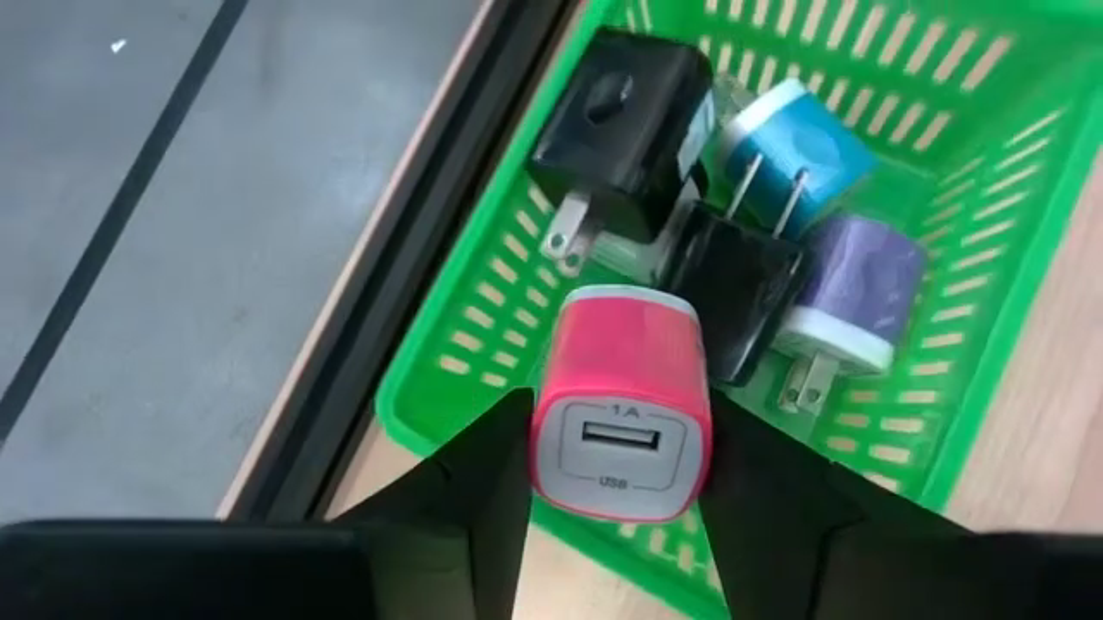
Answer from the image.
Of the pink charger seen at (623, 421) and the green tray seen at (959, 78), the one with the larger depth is the green tray.
